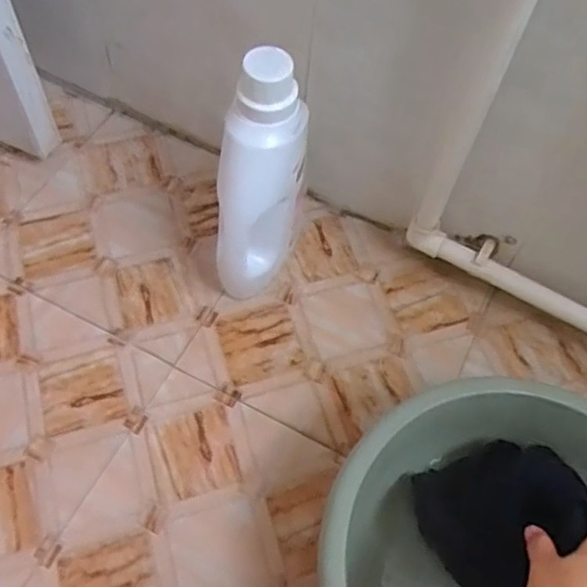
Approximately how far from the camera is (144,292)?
735 mm

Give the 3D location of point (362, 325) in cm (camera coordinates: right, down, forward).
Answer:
(8.4, 3.8, 72.8)

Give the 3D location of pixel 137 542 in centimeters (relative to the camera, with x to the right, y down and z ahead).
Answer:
(-15.6, 25.0, 60.2)

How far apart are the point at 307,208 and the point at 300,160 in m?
0.19

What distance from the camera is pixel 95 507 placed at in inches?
24.41

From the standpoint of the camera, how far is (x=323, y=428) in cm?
66.9

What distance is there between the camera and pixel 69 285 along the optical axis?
74.7 centimetres

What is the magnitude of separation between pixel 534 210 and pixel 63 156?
618mm

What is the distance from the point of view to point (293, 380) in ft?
2.29

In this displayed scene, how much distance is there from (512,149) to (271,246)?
10.87 inches

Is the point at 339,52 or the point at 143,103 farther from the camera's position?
the point at 143,103

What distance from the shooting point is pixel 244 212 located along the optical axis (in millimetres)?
613

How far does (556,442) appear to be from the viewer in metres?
0.58

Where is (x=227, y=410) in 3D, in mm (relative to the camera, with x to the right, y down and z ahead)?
(-74, 131, 672)

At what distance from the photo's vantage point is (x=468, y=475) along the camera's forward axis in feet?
1.89

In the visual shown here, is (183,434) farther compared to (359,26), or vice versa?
(183,434)

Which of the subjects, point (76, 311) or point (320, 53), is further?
point (76, 311)

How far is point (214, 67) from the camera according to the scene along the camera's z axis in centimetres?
75.5

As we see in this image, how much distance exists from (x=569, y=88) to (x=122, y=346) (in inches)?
21.30

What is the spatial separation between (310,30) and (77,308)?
423 millimetres

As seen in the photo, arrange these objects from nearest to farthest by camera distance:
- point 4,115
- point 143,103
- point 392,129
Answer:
point 392,129
point 4,115
point 143,103

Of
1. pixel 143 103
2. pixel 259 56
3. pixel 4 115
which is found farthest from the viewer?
pixel 143 103

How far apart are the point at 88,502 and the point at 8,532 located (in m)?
0.08
